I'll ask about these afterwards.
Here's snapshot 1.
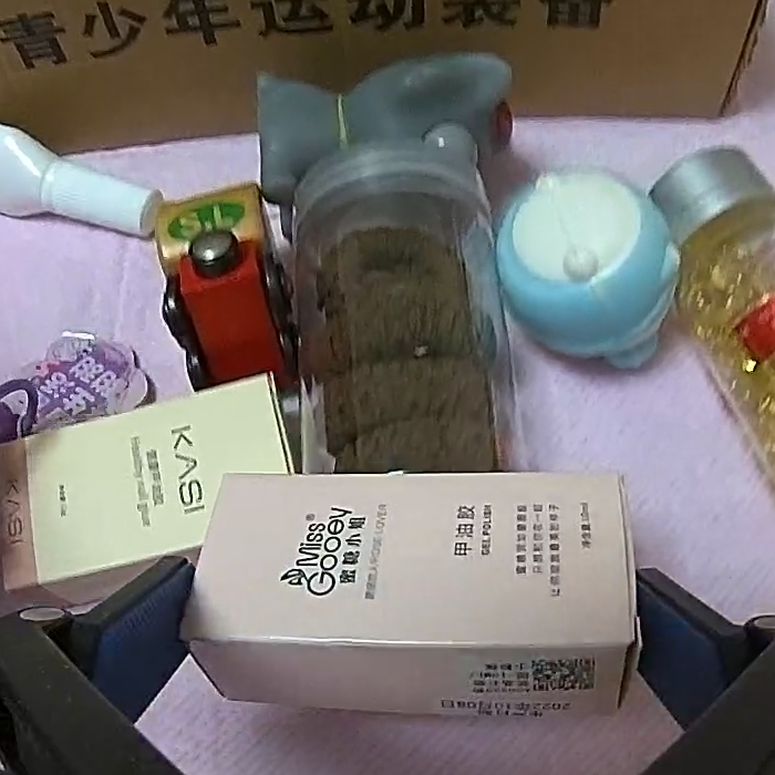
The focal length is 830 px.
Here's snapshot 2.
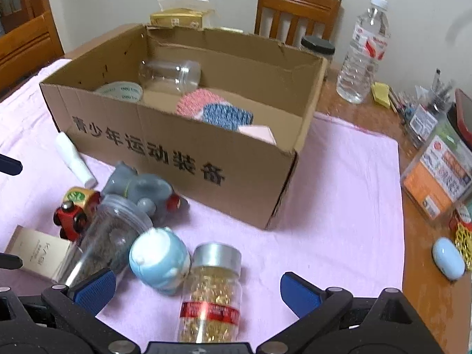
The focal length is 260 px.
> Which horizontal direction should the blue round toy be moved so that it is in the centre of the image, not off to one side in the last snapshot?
right
